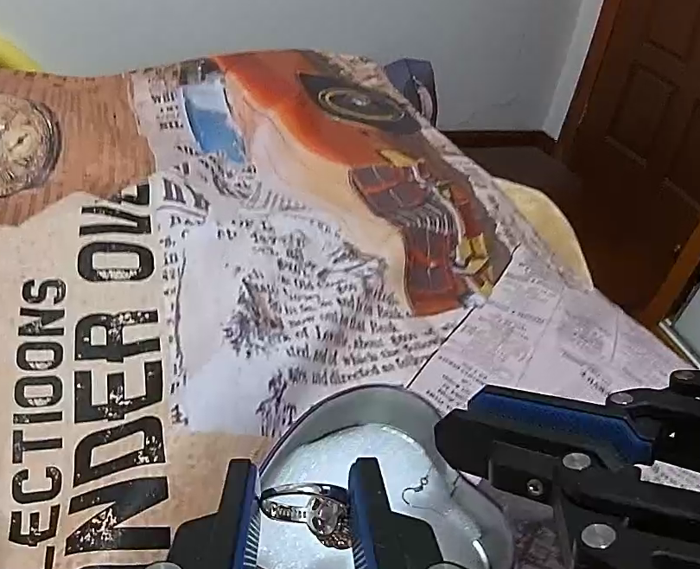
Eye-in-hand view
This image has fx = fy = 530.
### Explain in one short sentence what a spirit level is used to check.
A spirit level is used to check whether a surface is perfectly horizontal or vertical.

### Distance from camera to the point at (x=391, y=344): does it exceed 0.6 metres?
No.

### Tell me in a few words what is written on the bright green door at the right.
The door is brown, with no visible writing.

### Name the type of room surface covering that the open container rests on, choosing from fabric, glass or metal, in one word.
Fabric

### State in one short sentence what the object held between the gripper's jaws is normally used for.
It is worn on a finger as jewelry.

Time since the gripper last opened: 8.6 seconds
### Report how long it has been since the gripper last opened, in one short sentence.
It has been 8.6 seconds since the gripper last opened.

